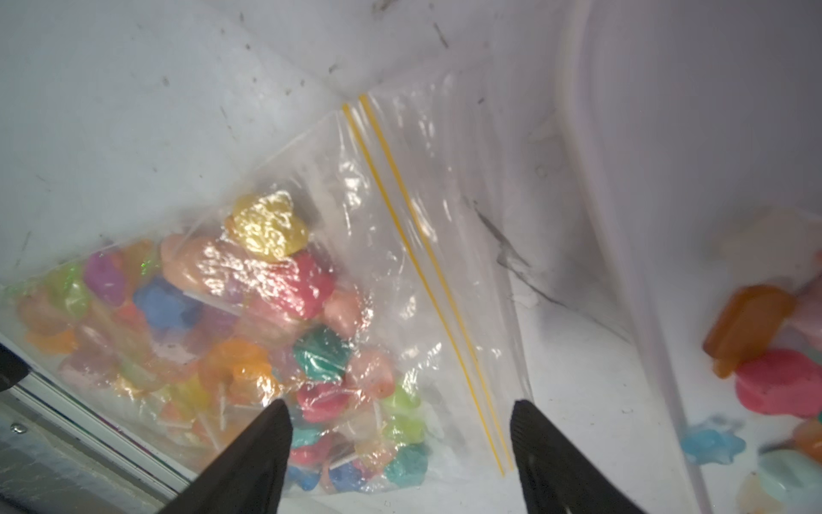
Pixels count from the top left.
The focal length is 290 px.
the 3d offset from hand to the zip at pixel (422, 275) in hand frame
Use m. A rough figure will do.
0.01 m to the right, 0.03 m up and 0.03 m forward.
